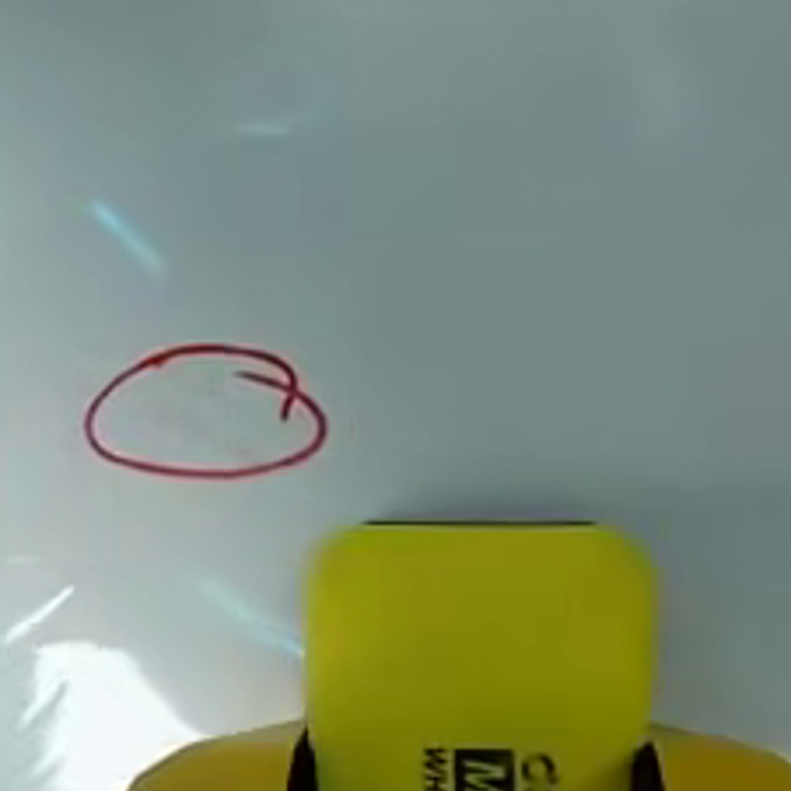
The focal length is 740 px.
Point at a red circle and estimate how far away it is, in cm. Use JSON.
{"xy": [201, 414], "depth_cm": 13.0}
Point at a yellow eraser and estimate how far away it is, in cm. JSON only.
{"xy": [477, 750], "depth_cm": 8.9}
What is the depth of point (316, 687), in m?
0.09
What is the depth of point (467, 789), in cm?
8.8
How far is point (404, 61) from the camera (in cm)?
14.1
